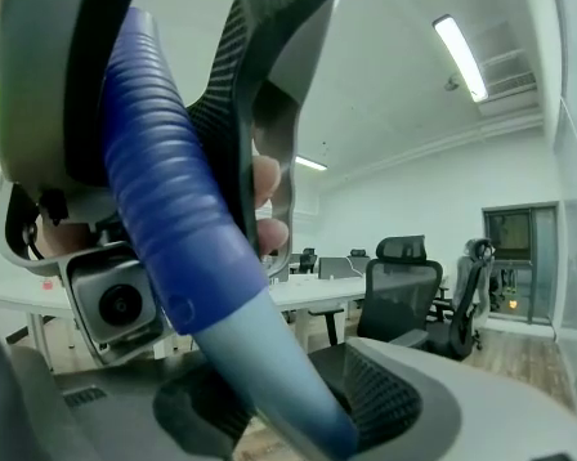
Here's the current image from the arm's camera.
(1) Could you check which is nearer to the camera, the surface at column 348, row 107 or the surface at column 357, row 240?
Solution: The surface at column 348, row 107
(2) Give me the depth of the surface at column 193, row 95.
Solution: 3.0 meters
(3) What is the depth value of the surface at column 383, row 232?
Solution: 4.0 meters
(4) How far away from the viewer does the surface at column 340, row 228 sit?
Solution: 5.2 meters
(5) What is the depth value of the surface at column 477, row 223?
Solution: 2.4 meters
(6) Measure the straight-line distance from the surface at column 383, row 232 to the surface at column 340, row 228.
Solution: 1.3 meters
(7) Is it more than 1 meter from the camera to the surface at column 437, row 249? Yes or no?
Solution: Yes
